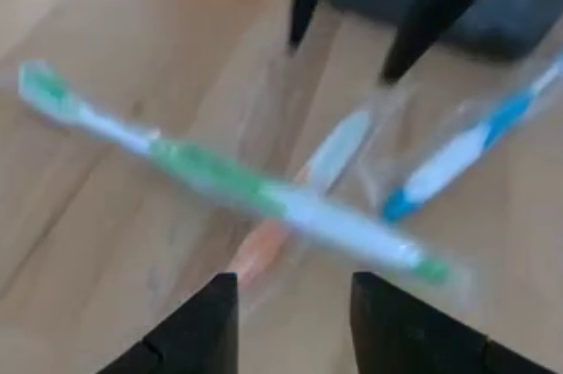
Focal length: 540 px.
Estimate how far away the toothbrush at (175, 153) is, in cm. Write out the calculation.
Physical size ~ 19.5 cm
Opposite edges: (18, 80), (450, 281)
Size in pixels = sqrt((450 - 18)**2 + (281 - 80)**2) = 476 px
Distance from the camera = focal length * physical size / size in pixels = 540 * 19.5 / 476 = 22.1 cm
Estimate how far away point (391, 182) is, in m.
0.227
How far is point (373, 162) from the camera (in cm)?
23.3
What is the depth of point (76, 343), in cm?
16.8
